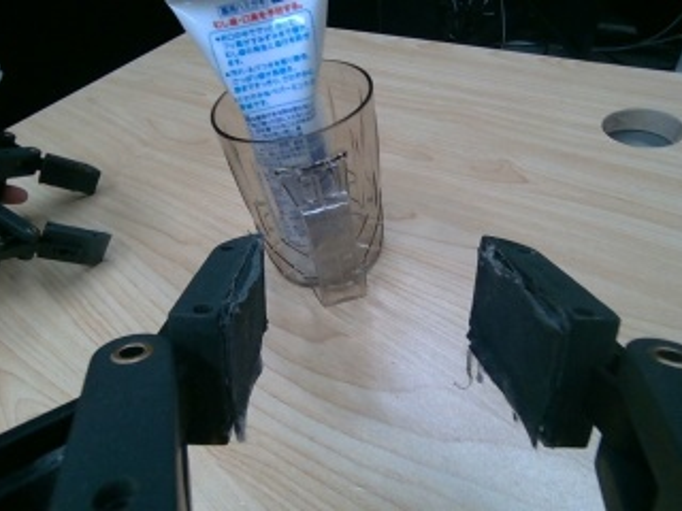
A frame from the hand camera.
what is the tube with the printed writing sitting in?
it's sitting in a see-through brownish cup.
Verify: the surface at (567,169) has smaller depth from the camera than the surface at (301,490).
nope
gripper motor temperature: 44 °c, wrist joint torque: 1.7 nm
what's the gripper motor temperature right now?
44 °c
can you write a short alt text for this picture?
a robot gripper's two dark fingers open in front of a clear cup holding a white tube on a wooden table.
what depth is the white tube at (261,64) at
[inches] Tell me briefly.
7.3 inches.
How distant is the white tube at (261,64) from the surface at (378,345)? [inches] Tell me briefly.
It comes to 5.5 inches.
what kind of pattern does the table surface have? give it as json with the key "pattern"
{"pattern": "wood grain"}
